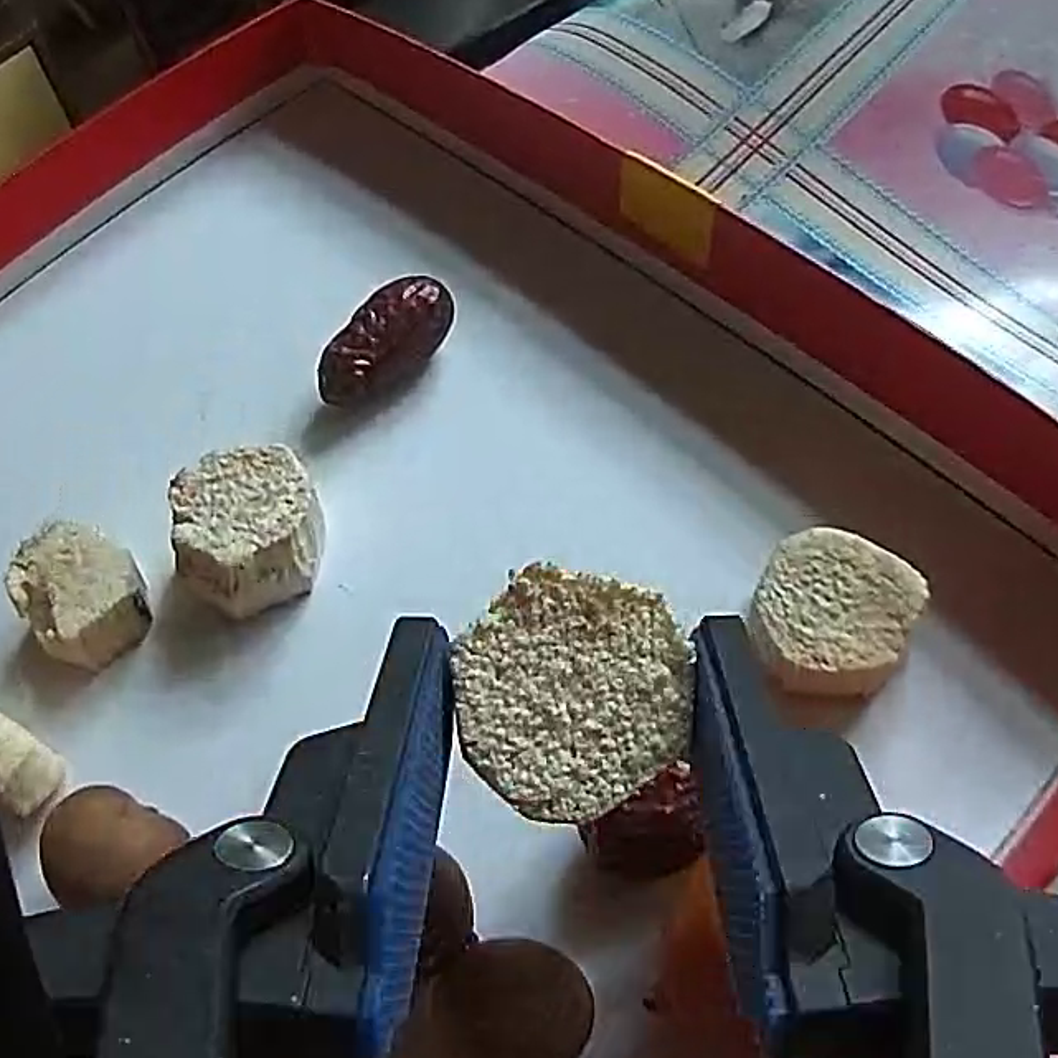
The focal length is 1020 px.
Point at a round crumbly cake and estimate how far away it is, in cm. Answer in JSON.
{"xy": [573, 670], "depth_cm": 11.4}
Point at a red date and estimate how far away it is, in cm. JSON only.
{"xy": [390, 335], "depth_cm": 19.6}
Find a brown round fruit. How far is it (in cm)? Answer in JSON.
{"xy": [454, 916], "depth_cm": 12.6}
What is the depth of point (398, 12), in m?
0.328
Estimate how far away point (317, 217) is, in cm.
24.2
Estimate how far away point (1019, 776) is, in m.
0.143
